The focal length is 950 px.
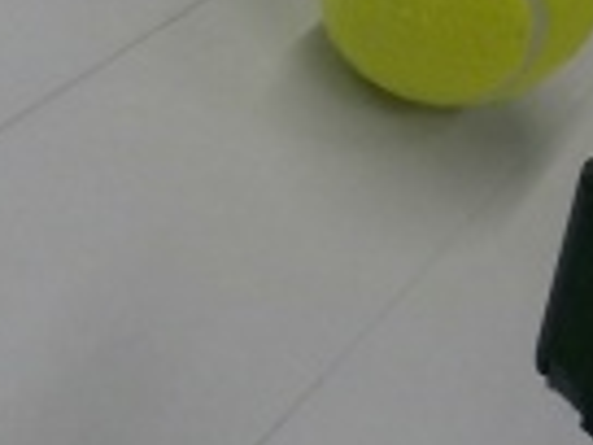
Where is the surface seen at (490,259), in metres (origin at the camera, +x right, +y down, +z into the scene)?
(0.043, 0.009, 0.235)

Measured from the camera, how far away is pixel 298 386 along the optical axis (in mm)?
194

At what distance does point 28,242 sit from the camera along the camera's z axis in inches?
7.65

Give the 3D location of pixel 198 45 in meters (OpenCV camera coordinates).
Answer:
(-0.026, -0.046, 0.252)

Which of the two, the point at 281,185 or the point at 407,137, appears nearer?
the point at 281,185

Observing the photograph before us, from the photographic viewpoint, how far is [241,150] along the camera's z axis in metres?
0.233

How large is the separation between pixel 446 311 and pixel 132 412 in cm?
7.7

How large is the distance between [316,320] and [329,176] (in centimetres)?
4.3

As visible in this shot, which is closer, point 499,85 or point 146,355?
point 146,355

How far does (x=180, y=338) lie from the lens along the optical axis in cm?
19.2

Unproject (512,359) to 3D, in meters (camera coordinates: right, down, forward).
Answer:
(0.044, 0.030, 0.218)

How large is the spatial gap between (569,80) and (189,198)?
12.6 centimetres

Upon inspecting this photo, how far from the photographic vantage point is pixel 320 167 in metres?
0.237

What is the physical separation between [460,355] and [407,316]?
1.3 cm

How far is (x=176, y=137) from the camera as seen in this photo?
22.8 centimetres

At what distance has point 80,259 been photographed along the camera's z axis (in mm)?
196

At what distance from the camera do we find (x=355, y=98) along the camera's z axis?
0.258 m

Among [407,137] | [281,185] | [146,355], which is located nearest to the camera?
[146,355]

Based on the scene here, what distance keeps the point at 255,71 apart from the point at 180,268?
0.070 meters

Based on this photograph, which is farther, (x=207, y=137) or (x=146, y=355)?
(x=207, y=137)

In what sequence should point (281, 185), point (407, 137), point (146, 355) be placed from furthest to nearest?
1. point (407, 137)
2. point (281, 185)
3. point (146, 355)

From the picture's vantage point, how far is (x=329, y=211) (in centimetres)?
22.8

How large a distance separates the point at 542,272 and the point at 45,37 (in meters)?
0.132
